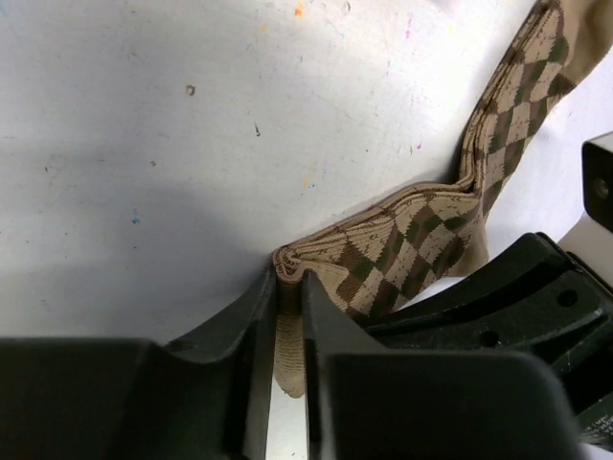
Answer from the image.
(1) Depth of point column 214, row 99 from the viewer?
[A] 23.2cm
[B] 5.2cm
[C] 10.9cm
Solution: C
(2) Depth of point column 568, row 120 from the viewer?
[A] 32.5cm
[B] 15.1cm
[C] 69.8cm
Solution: A
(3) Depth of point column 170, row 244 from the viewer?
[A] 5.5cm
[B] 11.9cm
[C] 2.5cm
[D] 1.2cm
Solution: B
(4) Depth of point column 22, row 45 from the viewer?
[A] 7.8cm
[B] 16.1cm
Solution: A
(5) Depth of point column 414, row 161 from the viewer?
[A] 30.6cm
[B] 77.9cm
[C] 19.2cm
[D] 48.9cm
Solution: C
